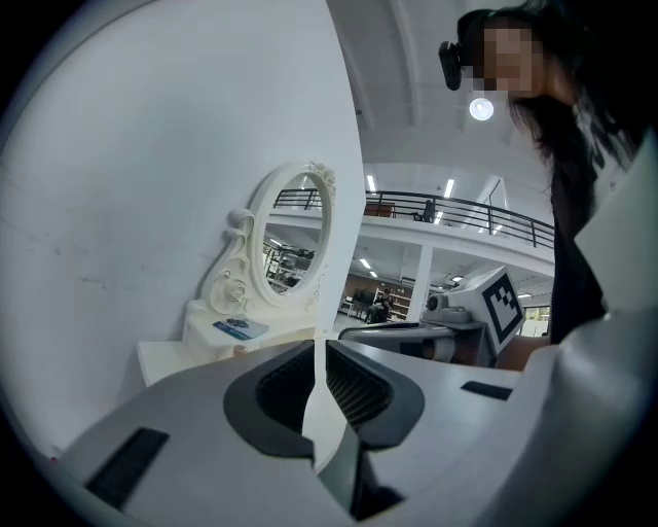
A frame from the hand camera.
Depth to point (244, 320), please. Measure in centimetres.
44
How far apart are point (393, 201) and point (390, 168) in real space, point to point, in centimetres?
181
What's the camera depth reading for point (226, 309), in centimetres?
40
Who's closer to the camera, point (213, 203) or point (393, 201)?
point (213, 203)
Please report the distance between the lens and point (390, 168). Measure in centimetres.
449
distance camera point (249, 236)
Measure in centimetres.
43
